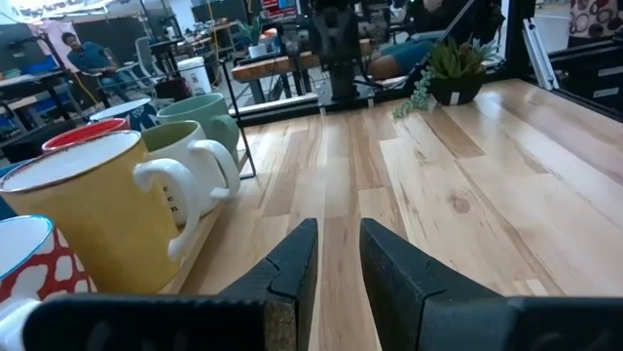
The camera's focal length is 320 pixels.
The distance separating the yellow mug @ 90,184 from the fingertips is 18 centimetres.
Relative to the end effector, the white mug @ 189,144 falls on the left.
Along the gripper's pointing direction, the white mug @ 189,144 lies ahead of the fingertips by 21 centimetres.
